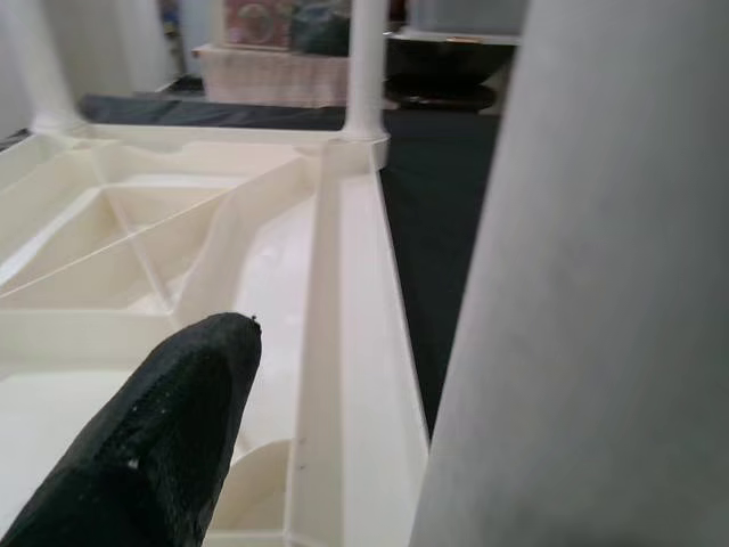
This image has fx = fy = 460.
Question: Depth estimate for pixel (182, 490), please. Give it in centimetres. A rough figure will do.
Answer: 7

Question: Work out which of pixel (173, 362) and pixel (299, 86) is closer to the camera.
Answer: pixel (173, 362)

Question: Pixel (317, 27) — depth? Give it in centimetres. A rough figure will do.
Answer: 104

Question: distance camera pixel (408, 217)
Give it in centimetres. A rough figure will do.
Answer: 37

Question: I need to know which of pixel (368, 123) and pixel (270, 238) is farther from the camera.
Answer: pixel (368, 123)

